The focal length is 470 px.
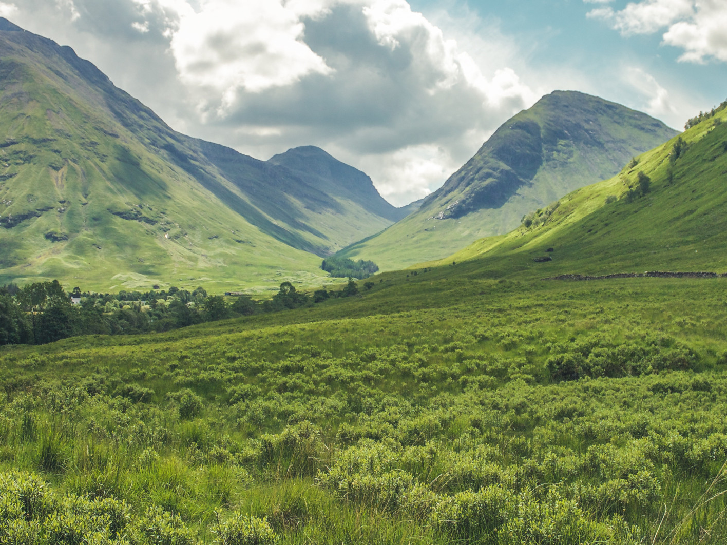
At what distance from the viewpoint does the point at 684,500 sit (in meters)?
8.12

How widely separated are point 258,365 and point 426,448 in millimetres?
17771

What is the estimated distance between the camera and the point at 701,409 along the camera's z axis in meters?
15.0

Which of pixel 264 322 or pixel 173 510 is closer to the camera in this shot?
pixel 173 510

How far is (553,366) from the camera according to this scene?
24926 millimetres

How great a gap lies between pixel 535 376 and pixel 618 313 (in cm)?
1761

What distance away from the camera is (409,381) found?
950 inches

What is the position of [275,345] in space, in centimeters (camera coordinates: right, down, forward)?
(-644, 544, 3484)

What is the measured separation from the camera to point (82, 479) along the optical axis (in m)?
7.07

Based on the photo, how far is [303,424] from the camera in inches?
514

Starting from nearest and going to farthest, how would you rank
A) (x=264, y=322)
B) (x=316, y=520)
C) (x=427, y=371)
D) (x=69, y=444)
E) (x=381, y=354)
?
(x=316, y=520)
(x=69, y=444)
(x=427, y=371)
(x=381, y=354)
(x=264, y=322)

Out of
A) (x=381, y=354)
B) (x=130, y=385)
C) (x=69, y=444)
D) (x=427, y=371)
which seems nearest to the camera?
(x=69, y=444)

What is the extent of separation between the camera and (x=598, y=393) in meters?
19.4

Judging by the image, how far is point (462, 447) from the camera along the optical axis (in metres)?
11.8

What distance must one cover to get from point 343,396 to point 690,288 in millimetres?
50653

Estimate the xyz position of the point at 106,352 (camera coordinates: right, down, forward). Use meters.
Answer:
(-20.01, 6.33, 36.98)

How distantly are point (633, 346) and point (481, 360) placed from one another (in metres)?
8.39

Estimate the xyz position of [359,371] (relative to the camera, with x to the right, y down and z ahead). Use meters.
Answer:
(-0.19, 5.42, 25.43)

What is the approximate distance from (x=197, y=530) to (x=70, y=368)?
90.0ft

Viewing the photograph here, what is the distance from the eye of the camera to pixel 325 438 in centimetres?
1260

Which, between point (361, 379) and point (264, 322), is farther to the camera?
point (264, 322)

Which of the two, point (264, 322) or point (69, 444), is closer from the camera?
point (69, 444)

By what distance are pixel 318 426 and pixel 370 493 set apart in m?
6.70
